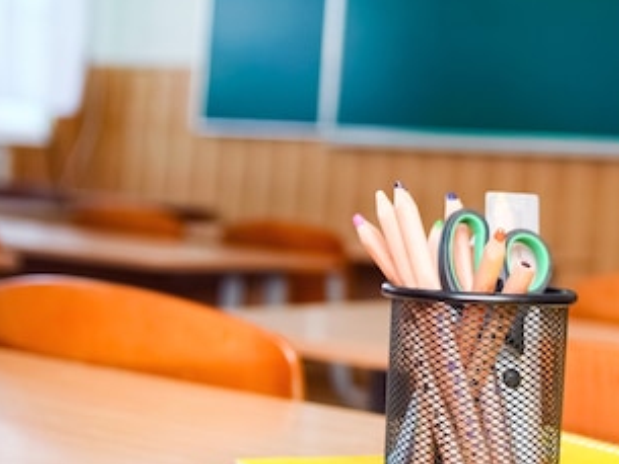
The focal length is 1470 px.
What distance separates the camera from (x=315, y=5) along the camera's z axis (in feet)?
21.4

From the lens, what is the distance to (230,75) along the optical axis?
685cm

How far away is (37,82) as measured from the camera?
717cm

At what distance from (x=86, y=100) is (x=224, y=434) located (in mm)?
6477

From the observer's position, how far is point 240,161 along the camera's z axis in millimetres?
6835

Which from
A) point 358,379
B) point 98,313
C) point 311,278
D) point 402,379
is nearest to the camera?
point 402,379

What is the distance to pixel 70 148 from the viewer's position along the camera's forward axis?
745 cm

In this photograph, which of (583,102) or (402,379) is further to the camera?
(583,102)

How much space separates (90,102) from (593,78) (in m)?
2.90

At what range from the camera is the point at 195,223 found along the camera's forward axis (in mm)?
6459

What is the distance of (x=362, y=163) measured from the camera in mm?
6365

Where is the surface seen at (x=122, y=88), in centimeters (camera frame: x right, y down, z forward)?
(-93, -72, 740)

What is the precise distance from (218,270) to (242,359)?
7.46 ft

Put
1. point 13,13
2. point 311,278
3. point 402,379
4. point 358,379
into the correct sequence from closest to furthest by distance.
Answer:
point 402,379
point 311,278
point 358,379
point 13,13

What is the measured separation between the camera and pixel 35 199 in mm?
6360

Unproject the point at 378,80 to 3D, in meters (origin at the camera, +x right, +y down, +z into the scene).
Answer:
(0.29, -0.65, 6.27)

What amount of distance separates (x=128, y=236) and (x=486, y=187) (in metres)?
2.01

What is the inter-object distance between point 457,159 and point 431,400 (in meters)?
5.25

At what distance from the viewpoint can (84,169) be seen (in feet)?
24.6

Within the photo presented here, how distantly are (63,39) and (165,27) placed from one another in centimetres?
51

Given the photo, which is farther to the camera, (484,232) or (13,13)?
(13,13)

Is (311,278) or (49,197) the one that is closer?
(311,278)

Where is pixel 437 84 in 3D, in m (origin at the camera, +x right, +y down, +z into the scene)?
(0.53, -0.62, 6.10)
